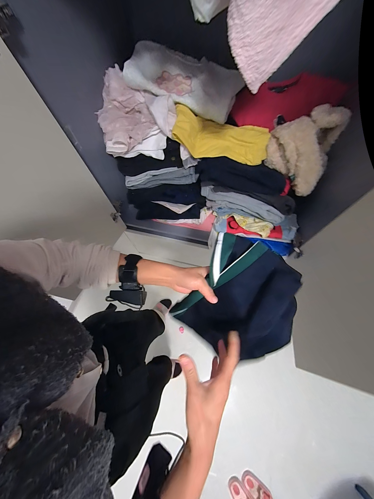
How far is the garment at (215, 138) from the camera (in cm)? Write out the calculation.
Edge pixels: (173, 127), (266, 153)
Actual size ~ 33.0 cm
Apparent size = sqrt((266 - 173)**2 + (153 - 127)**2) = 97 px
Focal length ~ 170 px
Depth = focal length * actual size / apparent size = 170 * 33.0 / 97 = 57.8 cm
